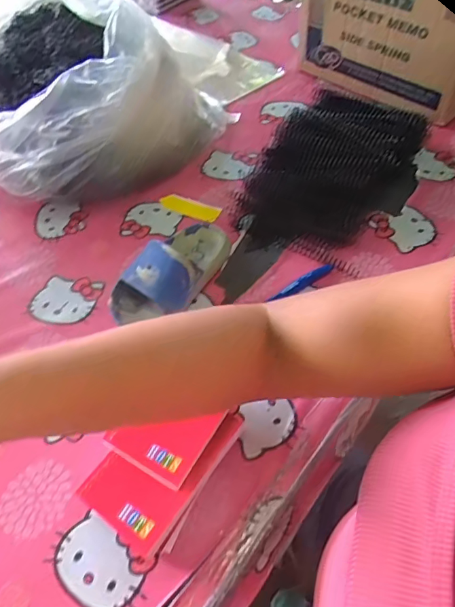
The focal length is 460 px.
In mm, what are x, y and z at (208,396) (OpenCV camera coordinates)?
(-12, 59, 296)

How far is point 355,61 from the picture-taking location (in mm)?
759

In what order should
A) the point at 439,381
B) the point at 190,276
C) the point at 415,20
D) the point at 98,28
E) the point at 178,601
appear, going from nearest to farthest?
the point at 439,381
the point at 178,601
the point at 190,276
the point at 98,28
the point at 415,20

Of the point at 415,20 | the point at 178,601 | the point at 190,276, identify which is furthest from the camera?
the point at 415,20

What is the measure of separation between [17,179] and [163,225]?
0.663 feet

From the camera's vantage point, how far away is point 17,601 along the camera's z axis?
372 millimetres

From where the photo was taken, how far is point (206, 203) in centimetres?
65.3

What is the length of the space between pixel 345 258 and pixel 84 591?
0.430 metres

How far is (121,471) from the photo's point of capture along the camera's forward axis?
0.383 metres

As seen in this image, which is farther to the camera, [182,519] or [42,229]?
[42,229]

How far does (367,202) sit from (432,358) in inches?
14.19

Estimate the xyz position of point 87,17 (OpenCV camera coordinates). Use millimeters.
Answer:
(-177, -361, 584)

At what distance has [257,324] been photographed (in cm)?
30.1

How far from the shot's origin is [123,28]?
1.839 ft

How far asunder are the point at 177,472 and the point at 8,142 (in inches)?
18.27

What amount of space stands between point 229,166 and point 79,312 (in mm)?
320

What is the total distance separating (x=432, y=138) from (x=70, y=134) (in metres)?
0.513

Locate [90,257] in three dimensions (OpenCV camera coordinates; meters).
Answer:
(-0.177, -0.059, 0.601)

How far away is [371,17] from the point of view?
2.246ft

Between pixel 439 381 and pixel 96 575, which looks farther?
pixel 96 575

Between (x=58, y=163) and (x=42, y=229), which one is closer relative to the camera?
(x=58, y=163)

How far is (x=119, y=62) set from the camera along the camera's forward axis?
54.9 cm

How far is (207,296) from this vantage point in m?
0.550
